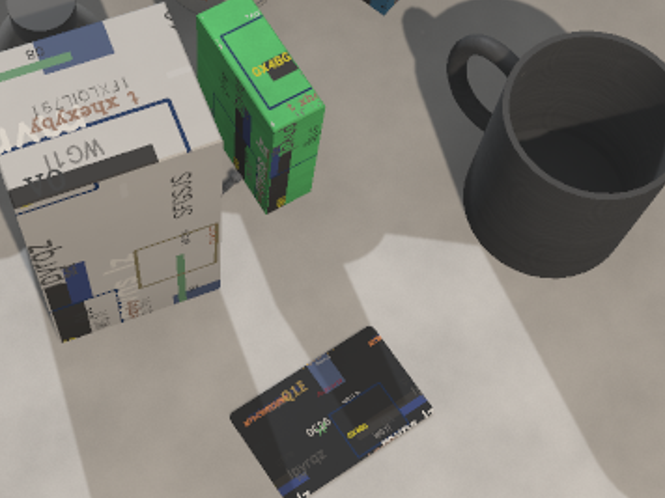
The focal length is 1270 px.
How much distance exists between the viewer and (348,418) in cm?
61.4

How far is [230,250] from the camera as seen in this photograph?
2.112ft

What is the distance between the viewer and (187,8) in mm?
691

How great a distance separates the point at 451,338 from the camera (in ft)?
2.087

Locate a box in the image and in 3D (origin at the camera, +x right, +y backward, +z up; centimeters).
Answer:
[107, 166], at (-8.6, -47.9, 3.1)

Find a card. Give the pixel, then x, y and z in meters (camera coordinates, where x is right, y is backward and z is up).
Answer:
(331, 415), at (-0.001, -0.614, -0.081)

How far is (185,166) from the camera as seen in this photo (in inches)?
19.49

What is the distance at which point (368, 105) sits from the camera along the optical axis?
0.683 m

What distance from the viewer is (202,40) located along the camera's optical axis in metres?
0.600
